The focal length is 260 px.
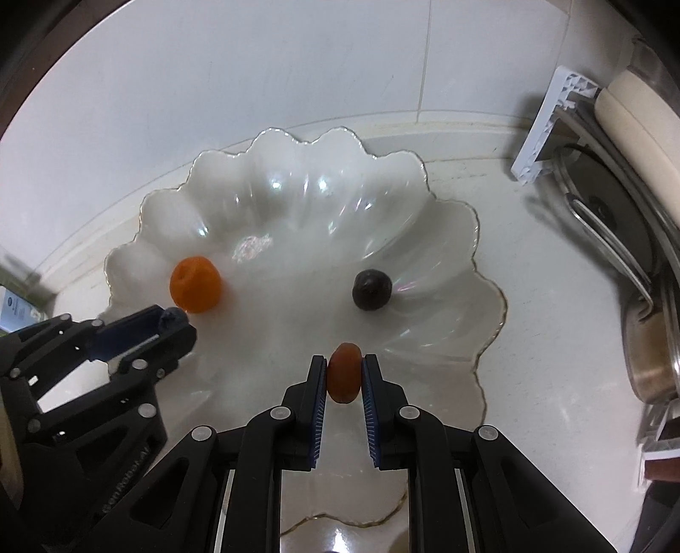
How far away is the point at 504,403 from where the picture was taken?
16.6 cm

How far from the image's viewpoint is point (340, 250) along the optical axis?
0.212m

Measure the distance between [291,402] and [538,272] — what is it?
0.824 feet

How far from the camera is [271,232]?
0.733ft

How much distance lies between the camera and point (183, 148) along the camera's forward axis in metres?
0.184

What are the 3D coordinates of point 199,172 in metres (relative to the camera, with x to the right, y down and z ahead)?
(-0.128, -0.107, 0.189)

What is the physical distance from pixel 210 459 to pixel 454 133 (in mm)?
326

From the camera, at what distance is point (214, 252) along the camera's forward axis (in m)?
0.216

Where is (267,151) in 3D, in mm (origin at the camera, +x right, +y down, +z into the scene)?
(-66, -122, 196)

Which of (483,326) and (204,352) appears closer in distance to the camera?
(483,326)

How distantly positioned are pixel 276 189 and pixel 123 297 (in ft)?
0.538

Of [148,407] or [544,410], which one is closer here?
[148,407]

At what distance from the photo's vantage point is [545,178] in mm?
261

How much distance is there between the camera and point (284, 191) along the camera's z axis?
0.214 m

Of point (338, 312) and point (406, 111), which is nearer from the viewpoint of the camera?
point (338, 312)

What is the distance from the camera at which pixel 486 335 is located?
0.124m

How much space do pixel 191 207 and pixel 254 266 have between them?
0.271 feet

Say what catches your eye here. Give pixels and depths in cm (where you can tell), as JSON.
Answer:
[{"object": "small reddish-orange oval fruit", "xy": [344, 374], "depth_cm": 11.3}, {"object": "rack", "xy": [548, 126]}, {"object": "white tiled wall", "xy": [297, 64]}, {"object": "white counter", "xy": [553, 340], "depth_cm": 18.1}]
